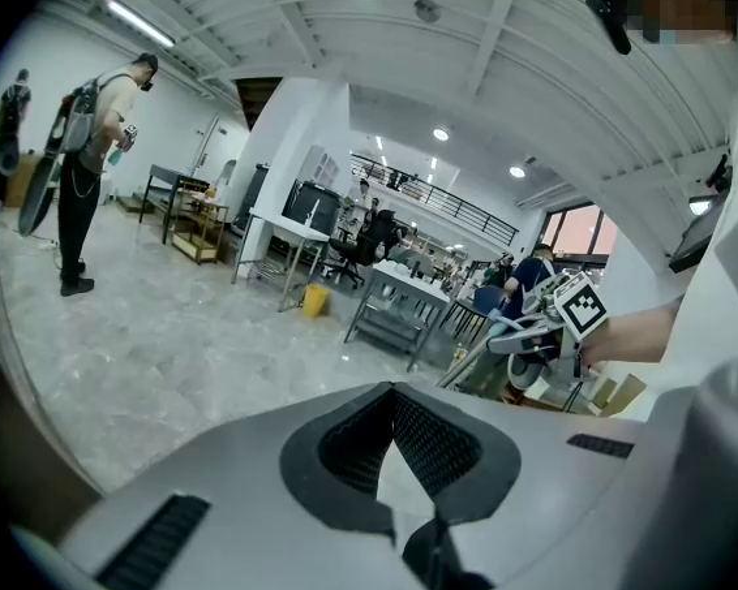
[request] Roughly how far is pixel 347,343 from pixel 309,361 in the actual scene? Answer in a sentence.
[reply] The distance of pixel 347,343 from pixel 309,361 is about 0.49 metres.
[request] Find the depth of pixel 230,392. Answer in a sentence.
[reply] Looking through the camera, pixel 230,392 is about 0.85 metres away.
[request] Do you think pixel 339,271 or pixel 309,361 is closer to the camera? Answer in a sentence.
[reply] Depth-wise, of pixel 339,271 and pixel 309,361, the nearer is pixel 309,361.
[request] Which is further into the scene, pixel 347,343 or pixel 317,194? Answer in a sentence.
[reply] Depth comparison of pixel 347,343 and pixel 317,194: the farther is pixel 317,194.
